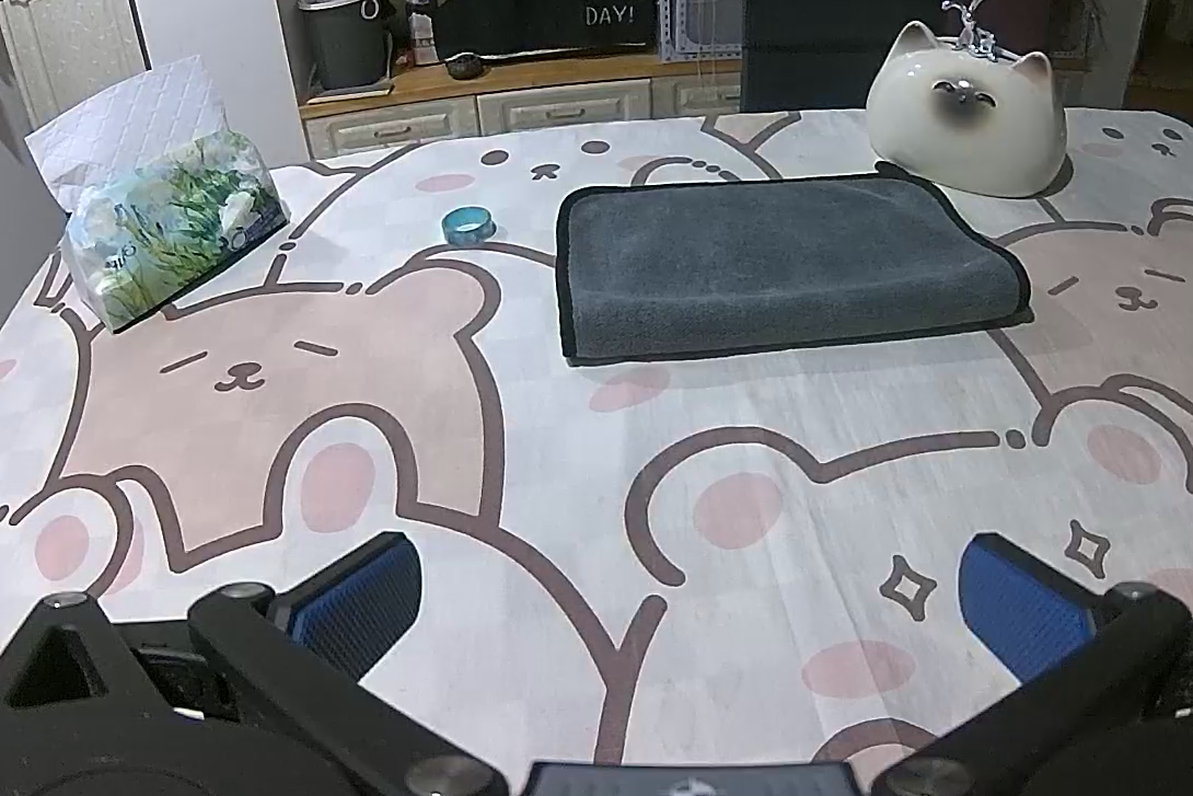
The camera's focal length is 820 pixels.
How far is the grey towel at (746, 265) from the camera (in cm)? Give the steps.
True size: about 30.0 cm
Opposite edges: (557, 278), (1001, 248)
Size in pixels = sqrt((1001 - 557)^2 + (278 - 248)^2) = 445 px
Distance from the camera = focal length * true size / size in pixels = 820 * 30.0 / 445 = 55.3 cm
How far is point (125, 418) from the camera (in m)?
0.439
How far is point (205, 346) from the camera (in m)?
0.495
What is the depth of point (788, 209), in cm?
60.4
